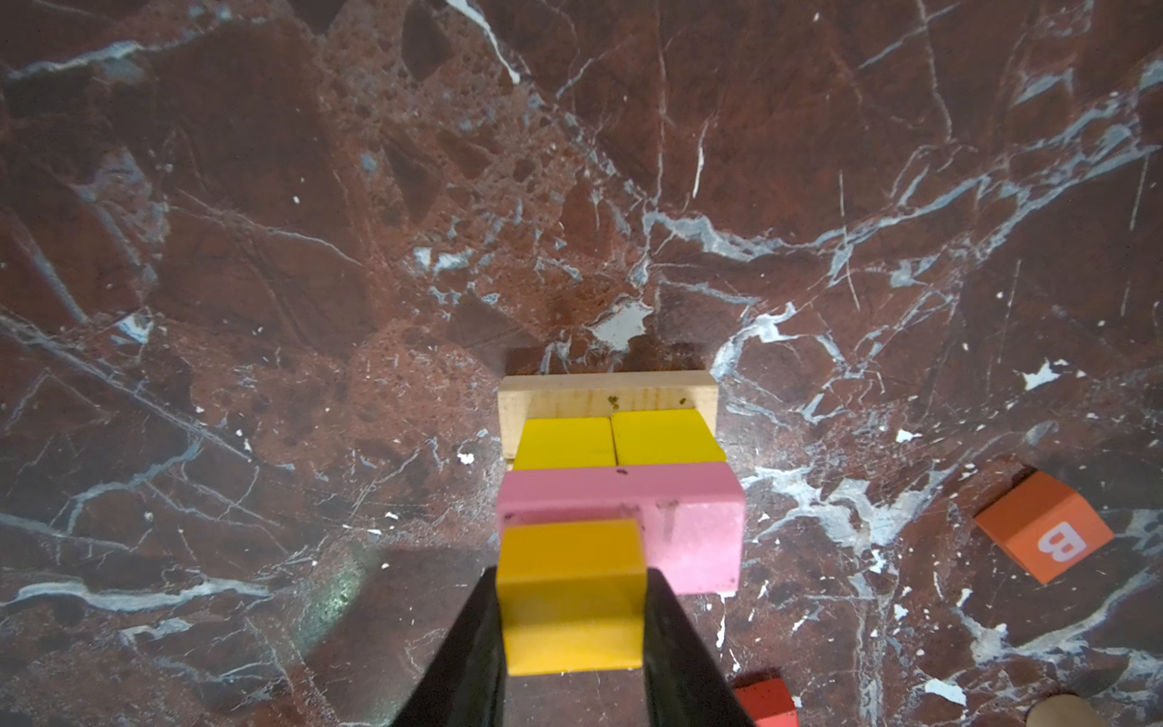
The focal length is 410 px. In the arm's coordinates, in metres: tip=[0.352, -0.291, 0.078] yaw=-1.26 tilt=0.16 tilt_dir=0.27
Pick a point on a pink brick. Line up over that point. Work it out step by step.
Pink brick: pixel (686, 523)
Spot straight below the gripper: (576, 598)
Gap right in the picture ≈ 0.026 m
Gap up in the picture ≈ 0.014 m
Picture right, in the arm's axes = (cos(yaw), sin(yaw)) = (cos(-1.26), sin(-1.26)) = (0.306, -0.952)
Picture up, in the arm's axes = (-sin(yaw), cos(yaw)) = (0.952, 0.306)
Move = gap right * picture right + gap up * picture up = 0.026 * (0.306, -0.952) + 0.014 * (0.952, 0.306) = (0.021, -0.020) m
Target = tip + move = (0.352, -0.291) + (0.021, -0.020) = (0.373, -0.311) m
Length of the move = sqrt(0.021^2 + (-0.020)^2) = 0.029 m
Lined up to begin with (within 0.02 m)? 0.029 >= 0.02, so no
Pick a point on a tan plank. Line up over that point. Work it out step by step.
Tan plank: pixel (604, 392)
Spot straight below the gripper: (576, 598)
Gap right in the picture ≈ 0.010 m
Gap up in the picture ≈ 0.026 m
Picture right, in the arm's axes = (cos(yaw), sin(yaw)) = (cos(-1.26), sin(-1.26)) = (0.306, -0.952)
Picture up, in the arm's axes = (-sin(yaw), cos(yaw)) = (0.952, 0.306)
Move = gap right * picture right + gap up * picture up = 0.010 * (0.306, -0.952) + 0.026 * (0.952, 0.306) = (0.028, -0.002) m
Target = tip + move = (0.352, -0.291) + (0.028, -0.002) = (0.380, -0.293) m
Length of the move = sqrt(0.028^2 + (-0.002)^2) = 0.028 m
Lined up to begin with (within 0.02 m)? 0.028 >= 0.02, so no
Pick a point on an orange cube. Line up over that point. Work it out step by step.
Orange cube: pixel (570, 591)
Spot straight below the gripper: (576, 598)
Gap right in the picture ≈ -0.002 m
Gap up in the picture ≈ 0.011 m
Picture right, in the arm's axes = (cos(yaw), sin(yaw)) = (cos(-1.26), sin(-1.26)) = (0.306, -0.952)
Picture up, in the arm's axes = (-sin(yaw), cos(yaw)) = (0.952, 0.306)
Move = gap right * picture right + gap up * picture up = -0.002 * (0.306, -0.952) + 0.011 * (0.952, 0.306) = (0.010, 0.005) m
Target = tip + move = (0.352, -0.291) + (0.010, 0.005) = (0.362, -0.286) m
Length of the move = sqrt(0.010^2 + 0.005^2) = 0.011 m
Lined up to begin with (within 0.02 m)? 0.011 < 0.02, so yes
